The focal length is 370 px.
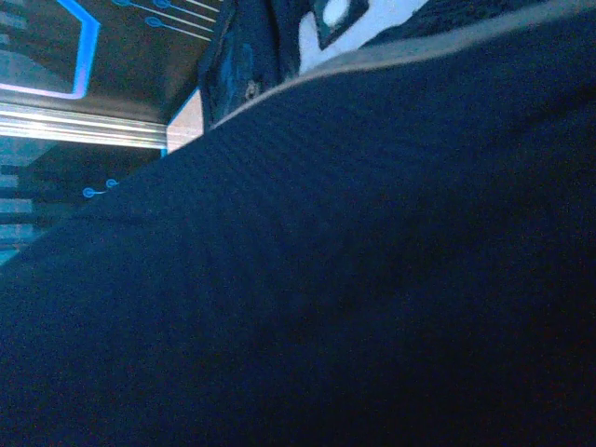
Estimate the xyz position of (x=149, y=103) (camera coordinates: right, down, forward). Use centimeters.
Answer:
(-26.6, -21.9, 64.2)

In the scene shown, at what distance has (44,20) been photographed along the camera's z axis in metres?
0.417

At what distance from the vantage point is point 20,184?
604 mm

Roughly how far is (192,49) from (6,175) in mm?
384

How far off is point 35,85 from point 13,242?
25.4cm

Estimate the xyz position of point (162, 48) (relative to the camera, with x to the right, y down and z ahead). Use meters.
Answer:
(-0.185, -0.242, 0.490)

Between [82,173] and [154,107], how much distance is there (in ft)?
0.584

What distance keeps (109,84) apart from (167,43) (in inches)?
5.92

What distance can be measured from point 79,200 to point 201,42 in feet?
1.223

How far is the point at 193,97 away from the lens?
1.886ft

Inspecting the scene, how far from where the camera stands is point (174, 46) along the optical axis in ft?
1.591

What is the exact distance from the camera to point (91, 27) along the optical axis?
1.426 feet

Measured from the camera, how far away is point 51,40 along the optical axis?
0.452 meters

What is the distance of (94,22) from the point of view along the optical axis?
428mm

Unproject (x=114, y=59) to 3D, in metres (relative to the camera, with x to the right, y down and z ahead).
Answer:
(-0.257, -0.234, 0.501)

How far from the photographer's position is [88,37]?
45.3cm

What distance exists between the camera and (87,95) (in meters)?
0.589

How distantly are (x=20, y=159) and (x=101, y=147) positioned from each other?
5.02 inches
